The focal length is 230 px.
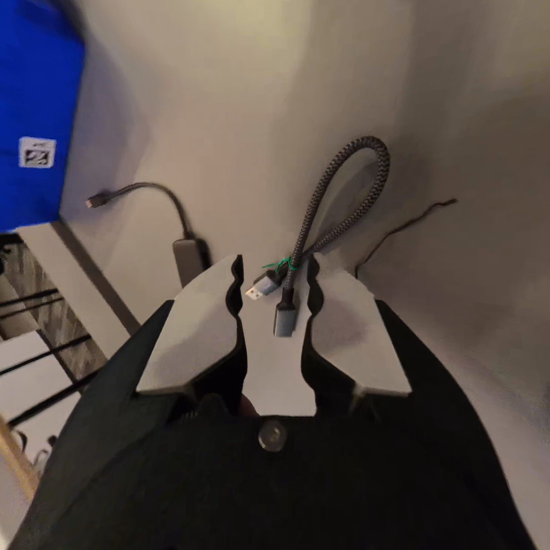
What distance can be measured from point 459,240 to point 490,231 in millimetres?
13

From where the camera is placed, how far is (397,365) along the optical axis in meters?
0.067

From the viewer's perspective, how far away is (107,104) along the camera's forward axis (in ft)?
0.784

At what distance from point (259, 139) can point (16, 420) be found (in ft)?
6.404

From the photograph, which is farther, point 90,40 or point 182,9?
point 90,40

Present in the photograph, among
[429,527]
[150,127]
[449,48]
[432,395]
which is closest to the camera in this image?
[429,527]

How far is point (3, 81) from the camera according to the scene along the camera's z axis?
20.8 centimetres

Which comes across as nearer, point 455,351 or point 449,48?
point 449,48

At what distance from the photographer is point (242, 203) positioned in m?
0.193

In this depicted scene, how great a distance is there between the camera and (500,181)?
11.4 centimetres

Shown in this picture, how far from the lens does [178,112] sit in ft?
0.651

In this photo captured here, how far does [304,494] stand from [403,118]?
0.539 feet

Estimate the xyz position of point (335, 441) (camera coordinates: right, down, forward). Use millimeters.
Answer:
(13, 34, 48)

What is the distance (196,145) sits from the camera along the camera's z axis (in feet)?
0.652

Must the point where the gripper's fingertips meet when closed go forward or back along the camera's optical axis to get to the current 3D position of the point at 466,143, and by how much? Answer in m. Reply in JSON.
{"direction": "back", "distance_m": 0.026}

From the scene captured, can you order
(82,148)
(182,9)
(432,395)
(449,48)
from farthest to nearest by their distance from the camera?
(82,148) > (182,9) > (449,48) > (432,395)

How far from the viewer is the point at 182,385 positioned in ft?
0.204

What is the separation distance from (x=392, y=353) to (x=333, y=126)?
0.138 m

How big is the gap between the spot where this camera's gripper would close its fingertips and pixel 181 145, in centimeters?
14.9

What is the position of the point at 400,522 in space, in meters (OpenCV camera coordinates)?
(0.021, 0.041, 0.038)

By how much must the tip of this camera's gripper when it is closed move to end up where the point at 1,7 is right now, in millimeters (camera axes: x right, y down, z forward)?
(-209, -194, 33)

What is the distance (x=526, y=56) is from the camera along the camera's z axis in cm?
10.0

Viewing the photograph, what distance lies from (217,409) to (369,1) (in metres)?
0.196

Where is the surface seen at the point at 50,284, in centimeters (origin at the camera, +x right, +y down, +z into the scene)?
(-283.2, 12.5, 290.8)

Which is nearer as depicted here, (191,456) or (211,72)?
(191,456)

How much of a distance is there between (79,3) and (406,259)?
1.219ft

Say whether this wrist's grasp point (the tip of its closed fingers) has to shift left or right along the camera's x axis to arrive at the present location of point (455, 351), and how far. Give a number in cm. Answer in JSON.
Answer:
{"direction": "right", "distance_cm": 11.4}
